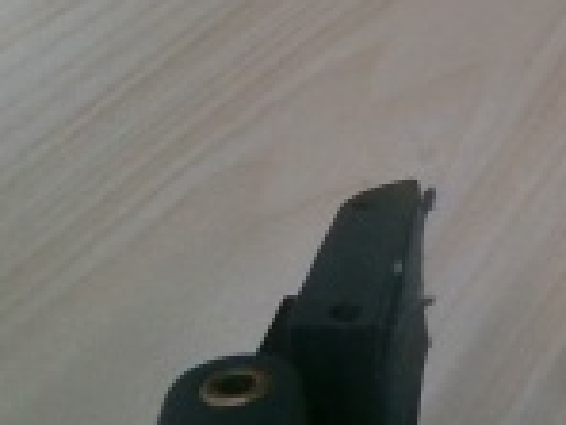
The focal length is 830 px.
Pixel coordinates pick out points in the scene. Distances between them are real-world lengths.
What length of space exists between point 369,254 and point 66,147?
0.351 ft

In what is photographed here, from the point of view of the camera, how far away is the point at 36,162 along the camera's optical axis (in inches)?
6.99

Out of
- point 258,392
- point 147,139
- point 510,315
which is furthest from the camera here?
point 147,139

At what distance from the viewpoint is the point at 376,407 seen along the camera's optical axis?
0.074m

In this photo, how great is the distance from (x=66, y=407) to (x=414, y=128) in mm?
86

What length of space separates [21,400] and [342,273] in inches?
3.44

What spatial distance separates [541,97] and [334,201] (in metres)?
0.054

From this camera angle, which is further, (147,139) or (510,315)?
(147,139)

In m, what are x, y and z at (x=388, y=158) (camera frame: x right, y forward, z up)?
(0.022, 0.174, 0.011)

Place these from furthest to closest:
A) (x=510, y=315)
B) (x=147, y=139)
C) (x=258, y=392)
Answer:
1. (x=147, y=139)
2. (x=510, y=315)
3. (x=258, y=392)

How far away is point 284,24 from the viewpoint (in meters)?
0.195

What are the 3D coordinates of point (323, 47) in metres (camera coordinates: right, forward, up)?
(0.010, 0.191, 0.037)

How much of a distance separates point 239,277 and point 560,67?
0.291 feet

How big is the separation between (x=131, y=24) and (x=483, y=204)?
8.9 centimetres

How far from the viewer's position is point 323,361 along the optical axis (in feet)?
0.245

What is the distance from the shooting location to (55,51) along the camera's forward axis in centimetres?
19.3

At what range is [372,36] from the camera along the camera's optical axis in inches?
7.57

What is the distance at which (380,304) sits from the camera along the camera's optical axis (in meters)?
0.077

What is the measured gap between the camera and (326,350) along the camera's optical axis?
0.244ft

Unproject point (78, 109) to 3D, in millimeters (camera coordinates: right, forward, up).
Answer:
(-40, 184, 21)

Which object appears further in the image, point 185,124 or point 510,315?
point 185,124

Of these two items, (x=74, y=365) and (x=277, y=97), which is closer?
(x=74, y=365)

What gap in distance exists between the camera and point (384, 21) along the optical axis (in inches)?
7.68
